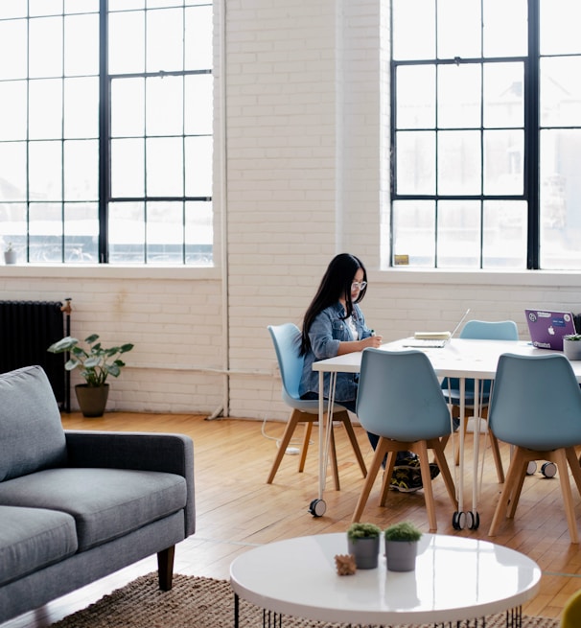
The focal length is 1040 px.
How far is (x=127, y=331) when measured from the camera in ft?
26.6

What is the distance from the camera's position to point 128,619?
357cm

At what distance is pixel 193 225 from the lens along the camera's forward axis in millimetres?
8141

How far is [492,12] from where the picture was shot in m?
7.43

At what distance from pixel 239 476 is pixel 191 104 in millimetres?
3406

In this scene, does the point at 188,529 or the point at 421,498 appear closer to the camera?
the point at 188,529

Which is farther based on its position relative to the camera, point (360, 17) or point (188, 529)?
point (360, 17)

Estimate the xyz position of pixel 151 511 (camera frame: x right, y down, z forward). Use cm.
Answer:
(-49, 70, 369)

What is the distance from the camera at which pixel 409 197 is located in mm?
7637

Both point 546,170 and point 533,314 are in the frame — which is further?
point 546,170

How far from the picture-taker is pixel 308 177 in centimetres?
745

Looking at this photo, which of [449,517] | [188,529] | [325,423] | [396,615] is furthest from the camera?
[325,423]

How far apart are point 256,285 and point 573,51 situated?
2.81 meters

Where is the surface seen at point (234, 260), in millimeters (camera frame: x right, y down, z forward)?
(-415, -397, 7660)

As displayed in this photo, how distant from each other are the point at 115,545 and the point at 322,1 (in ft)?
16.1

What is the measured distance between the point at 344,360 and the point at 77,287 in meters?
3.79

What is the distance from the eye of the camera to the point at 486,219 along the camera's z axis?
24.6ft

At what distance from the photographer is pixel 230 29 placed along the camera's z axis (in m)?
7.58

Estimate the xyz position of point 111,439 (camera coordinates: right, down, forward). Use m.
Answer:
(-0.69, 0.49, 4.01)

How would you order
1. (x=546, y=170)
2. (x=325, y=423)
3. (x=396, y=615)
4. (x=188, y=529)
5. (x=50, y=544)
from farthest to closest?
(x=546, y=170) → (x=325, y=423) → (x=188, y=529) → (x=50, y=544) → (x=396, y=615)

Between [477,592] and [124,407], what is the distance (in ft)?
18.9

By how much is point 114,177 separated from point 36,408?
4655 millimetres

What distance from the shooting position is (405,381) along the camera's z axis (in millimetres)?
4602
